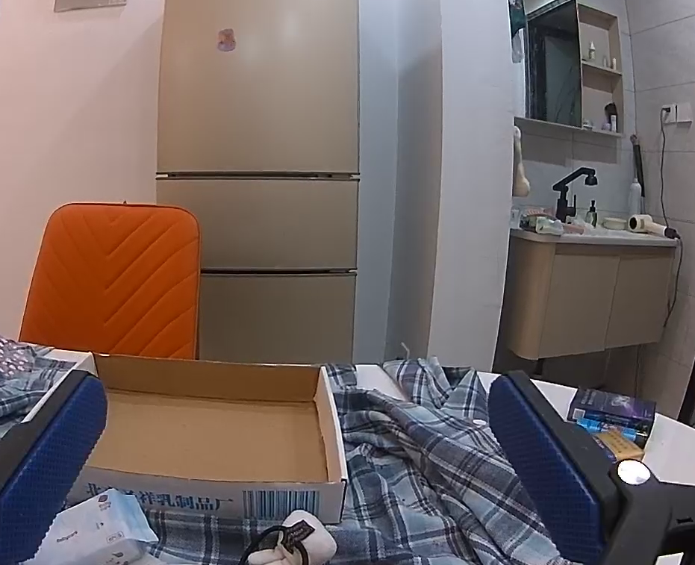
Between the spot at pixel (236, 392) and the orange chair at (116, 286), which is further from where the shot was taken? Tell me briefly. Probably the orange chair at (116, 286).
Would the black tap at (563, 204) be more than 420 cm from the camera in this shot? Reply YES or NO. NO
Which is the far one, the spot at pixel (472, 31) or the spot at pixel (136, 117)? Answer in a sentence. The spot at pixel (136, 117) is the more distant one.
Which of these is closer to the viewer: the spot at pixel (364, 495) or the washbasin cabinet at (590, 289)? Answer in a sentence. The closer one is the spot at pixel (364, 495).
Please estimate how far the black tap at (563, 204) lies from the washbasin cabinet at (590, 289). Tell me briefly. ~46.8 cm
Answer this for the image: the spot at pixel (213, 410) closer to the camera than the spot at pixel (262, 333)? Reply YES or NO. YES
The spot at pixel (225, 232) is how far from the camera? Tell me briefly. Estimated at 110.9 cm.
